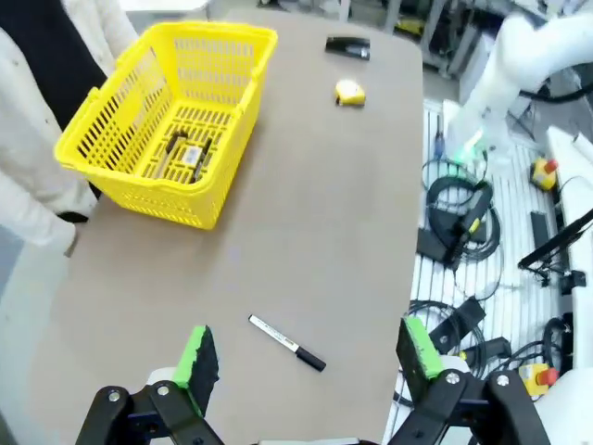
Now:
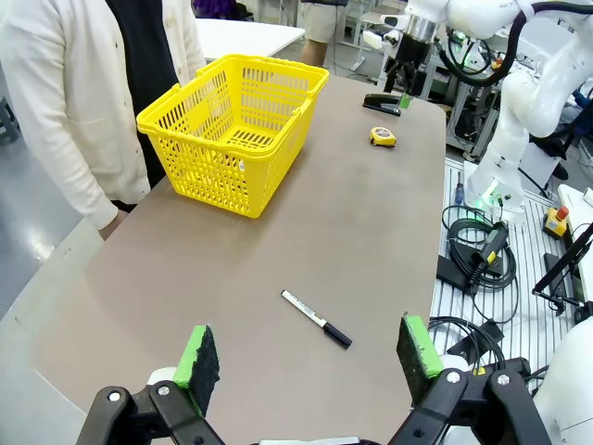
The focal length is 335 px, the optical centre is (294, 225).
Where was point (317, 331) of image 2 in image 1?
[289, 356]
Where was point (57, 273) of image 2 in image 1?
[34, 258]
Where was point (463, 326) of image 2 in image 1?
[444, 309]
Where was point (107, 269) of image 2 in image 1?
[69, 311]
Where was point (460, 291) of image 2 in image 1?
[441, 265]
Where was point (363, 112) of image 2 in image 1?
[326, 60]
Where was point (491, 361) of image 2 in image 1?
[471, 344]
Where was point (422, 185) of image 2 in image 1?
[398, 155]
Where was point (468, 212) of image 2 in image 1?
[449, 167]
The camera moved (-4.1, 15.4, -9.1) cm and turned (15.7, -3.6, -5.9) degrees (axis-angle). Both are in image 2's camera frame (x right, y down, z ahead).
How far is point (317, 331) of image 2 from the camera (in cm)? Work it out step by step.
In image 1: (289, 356)
Lens distortion: too large to triangulate
Estimated depth ≈ 49.9 cm
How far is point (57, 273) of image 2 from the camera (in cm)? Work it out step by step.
In image 1: (34, 258)
Lens distortion: too large to triangulate
Estimated depth ≈ 149.8 cm
